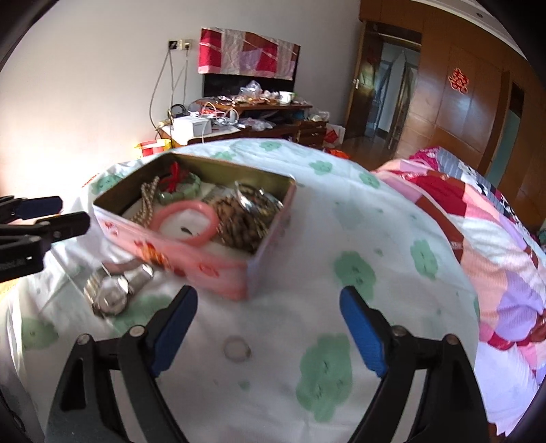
depth to pixel (417, 223) (mm): 265
lens-to-pixel (305, 201) distance (mm): 287
farther one between pixel (329, 168) and pixel (171, 107): pixel (171, 107)
pixel (404, 287) range from camera (mm): 183
sensor-to-pixel (314, 145) distance (mm): 1864
d(pixel (171, 107), pixel (305, 201)) (mm): 1380
